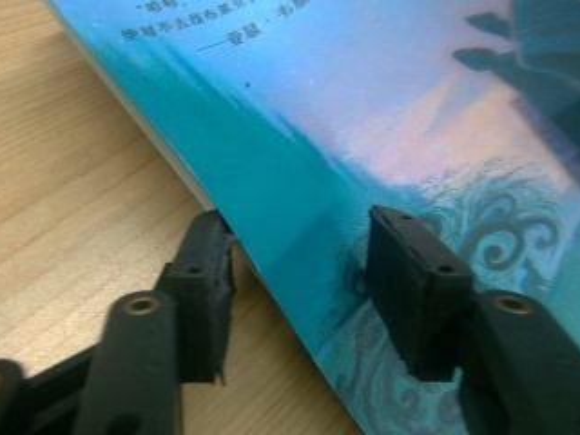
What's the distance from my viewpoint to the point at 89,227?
About 13 cm.
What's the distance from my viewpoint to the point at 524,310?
About 7 cm.
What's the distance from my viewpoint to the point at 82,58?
About 15 cm.
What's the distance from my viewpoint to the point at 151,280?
About 13 cm.
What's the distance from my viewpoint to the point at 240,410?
About 12 cm.
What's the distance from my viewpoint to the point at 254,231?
About 10 cm.
